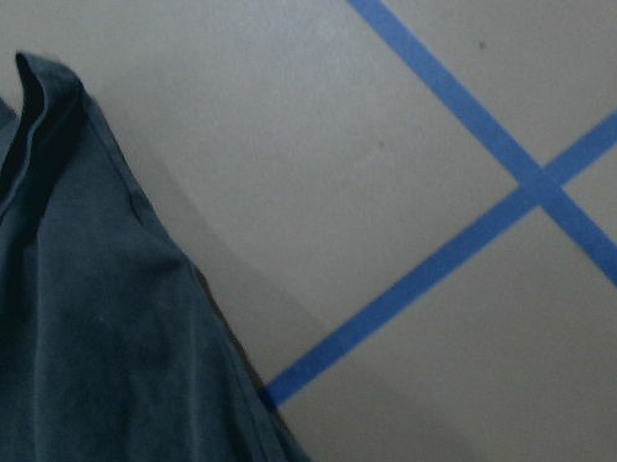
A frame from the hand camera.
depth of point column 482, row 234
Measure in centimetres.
about 21.6 centimeters
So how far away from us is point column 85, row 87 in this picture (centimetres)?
about 26.7 centimeters
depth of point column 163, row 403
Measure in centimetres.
about 22.1 centimeters
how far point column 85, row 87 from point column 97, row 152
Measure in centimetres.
about 3.7 centimeters
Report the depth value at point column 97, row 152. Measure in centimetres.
about 25.5 centimeters
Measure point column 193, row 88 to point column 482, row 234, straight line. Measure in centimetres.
about 14.0 centimeters
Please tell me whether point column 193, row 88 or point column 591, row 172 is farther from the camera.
point column 193, row 88
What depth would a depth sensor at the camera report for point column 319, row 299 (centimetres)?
about 22.7 centimeters
